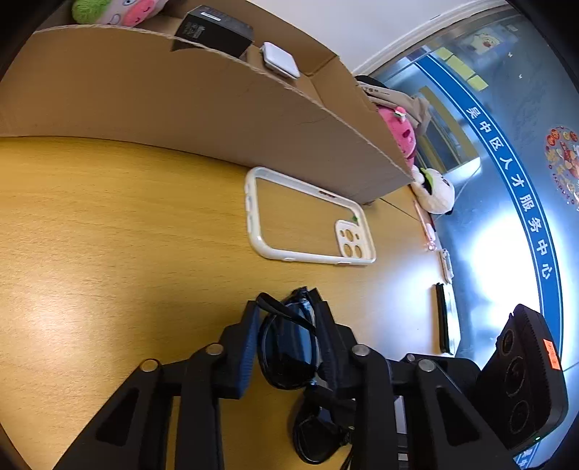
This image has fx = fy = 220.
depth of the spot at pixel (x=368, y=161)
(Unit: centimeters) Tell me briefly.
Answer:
17.5 cm or so.
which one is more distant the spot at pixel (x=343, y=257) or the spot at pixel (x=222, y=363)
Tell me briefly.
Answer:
Looks like the spot at pixel (x=343, y=257).
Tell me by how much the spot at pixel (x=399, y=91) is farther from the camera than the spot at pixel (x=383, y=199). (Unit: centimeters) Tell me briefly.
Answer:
40.0 cm, approximately.
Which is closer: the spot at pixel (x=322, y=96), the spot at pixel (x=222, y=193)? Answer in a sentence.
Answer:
The spot at pixel (x=222, y=193) is closer to the camera.
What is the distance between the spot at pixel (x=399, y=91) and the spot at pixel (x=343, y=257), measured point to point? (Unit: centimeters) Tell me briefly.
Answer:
Best guess: 107.0 cm.
